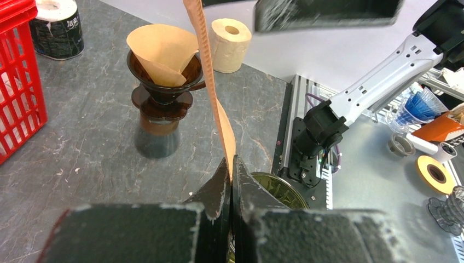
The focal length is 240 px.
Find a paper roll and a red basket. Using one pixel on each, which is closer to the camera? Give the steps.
Paper roll: at (229, 32), depth ≈ 66.0 cm
Red basket: at (23, 112), depth ≈ 36.2 cm
Comparison: 36.2 < 66.0
Closer to the camera: red basket
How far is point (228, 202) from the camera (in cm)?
7.9
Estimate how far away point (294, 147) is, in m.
0.590
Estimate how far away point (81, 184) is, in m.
0.400
